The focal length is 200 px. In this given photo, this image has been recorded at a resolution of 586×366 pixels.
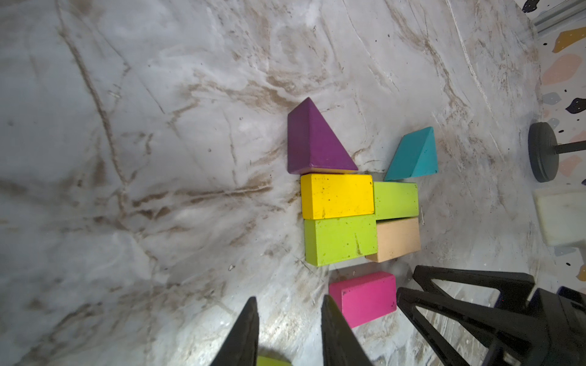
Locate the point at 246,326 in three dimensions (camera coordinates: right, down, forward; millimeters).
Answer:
(-16, 47, 75)

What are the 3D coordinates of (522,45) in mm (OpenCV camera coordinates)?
(471, -274, 417)

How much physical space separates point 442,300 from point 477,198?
215mm

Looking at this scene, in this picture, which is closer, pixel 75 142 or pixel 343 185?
pixel 75 142

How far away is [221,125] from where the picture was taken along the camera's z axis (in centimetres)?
12.9

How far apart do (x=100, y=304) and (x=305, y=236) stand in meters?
0.12

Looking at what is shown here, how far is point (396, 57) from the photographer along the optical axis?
0.716 ft

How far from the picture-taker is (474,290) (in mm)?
269

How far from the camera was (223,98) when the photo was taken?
13.0 cm

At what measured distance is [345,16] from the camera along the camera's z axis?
0.19 m

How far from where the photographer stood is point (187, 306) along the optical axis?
11.4 centimetres

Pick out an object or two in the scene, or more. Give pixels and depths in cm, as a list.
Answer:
- purple triangle (312,140): 12.5 cm
- tan block (398,239): 18.0 cm
- yellow block (336,197): 14.9 cm
- teal triangle (411,155): 18.7 cm

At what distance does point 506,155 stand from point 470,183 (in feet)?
0.47

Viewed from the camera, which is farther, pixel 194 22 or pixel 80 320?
pixel 194 22

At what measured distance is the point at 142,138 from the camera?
10.9 cm

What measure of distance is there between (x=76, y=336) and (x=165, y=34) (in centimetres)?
14.9

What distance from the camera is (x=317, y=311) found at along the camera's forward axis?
15.4 centimetres

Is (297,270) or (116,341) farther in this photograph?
(297,270)
